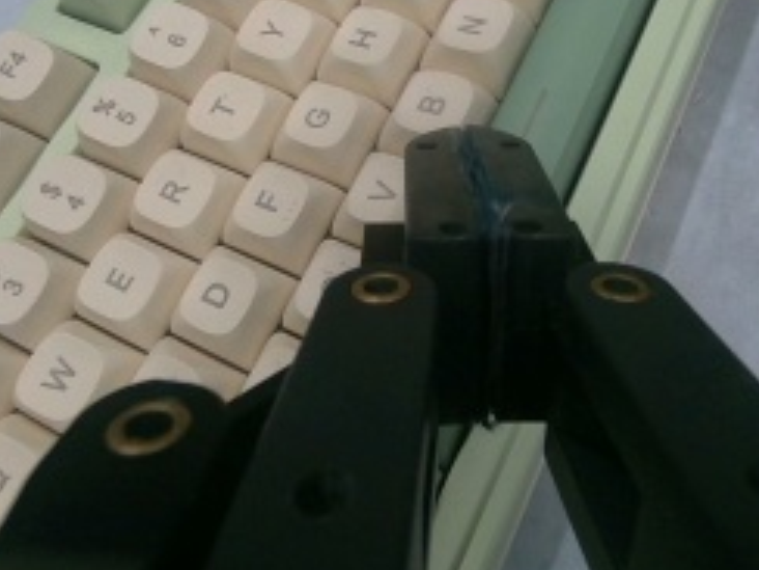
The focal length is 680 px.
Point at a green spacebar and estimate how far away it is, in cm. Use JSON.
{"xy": [561, 91], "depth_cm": 12.1}
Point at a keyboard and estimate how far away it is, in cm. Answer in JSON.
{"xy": [297, 10], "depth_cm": 13.6}
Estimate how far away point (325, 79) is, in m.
0.132
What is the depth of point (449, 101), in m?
0.123
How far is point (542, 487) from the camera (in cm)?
12.2
